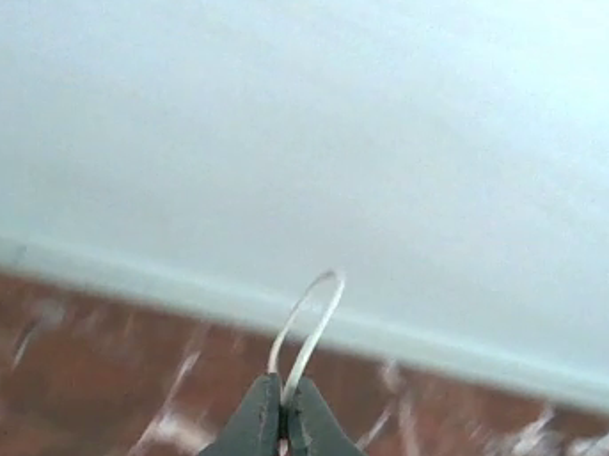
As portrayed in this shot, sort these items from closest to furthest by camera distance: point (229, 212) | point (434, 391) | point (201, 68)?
1. point (201, 68)
2. point (229, 212)
3. point (434, 391)

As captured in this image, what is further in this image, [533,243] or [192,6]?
[533,243]

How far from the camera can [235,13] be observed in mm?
448

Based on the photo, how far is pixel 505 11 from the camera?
419 millimetres

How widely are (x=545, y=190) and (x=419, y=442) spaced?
0.787 feet

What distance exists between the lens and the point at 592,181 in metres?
0.493

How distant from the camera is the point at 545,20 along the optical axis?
41.9 centimetres

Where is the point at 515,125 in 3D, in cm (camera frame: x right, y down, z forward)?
(13.9, -6.7, 47.2)

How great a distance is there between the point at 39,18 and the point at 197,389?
0.307 meters

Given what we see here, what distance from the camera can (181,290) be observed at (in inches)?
25.08

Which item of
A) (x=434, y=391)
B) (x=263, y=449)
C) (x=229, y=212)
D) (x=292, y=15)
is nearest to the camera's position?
(x=263, y=449)

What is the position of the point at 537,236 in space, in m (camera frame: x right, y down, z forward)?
(0.178, 0.008, 0.537)

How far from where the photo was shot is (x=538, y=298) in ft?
1.925

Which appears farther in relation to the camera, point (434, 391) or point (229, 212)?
point (434, 391)

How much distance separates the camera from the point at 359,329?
644 millimetres

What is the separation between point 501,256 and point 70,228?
373mm

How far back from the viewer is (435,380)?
25.05 inches

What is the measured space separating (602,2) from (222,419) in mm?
401

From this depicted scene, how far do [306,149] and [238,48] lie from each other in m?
0.089

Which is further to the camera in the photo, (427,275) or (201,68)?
(427,275)

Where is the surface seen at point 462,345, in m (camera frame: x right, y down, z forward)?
(0.148, 0.110, 0.648)

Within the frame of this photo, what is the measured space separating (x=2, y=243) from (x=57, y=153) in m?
0.134

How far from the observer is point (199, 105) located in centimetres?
50.2
